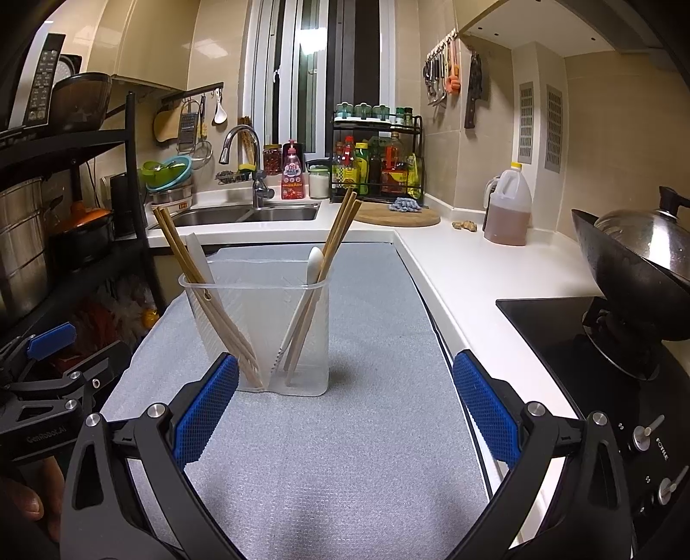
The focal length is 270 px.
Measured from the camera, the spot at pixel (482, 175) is 75.0 cm away.
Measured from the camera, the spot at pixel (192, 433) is 6.6 cm away.
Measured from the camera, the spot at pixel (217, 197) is 120.6 cm away.
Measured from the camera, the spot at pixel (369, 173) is 111.3 cm away.
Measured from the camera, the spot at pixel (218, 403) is 8.7 cm away.
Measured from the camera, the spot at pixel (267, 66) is 101.4 cm away.
